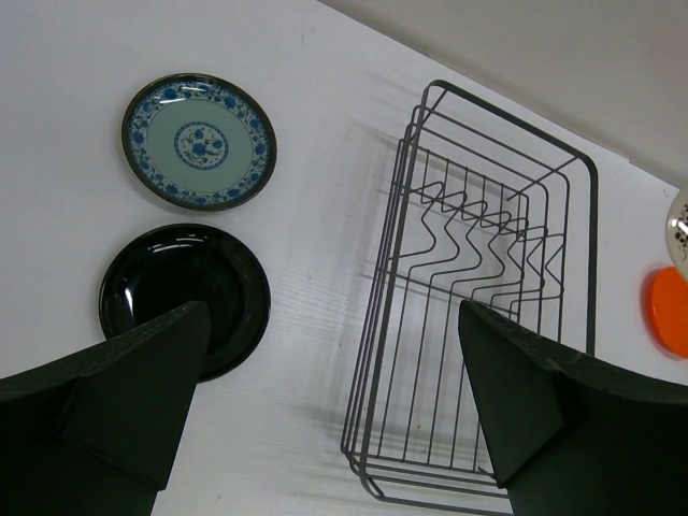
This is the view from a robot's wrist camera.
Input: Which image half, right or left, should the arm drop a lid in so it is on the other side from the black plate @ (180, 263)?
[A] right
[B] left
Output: A
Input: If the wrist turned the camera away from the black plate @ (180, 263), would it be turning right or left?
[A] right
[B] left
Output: A
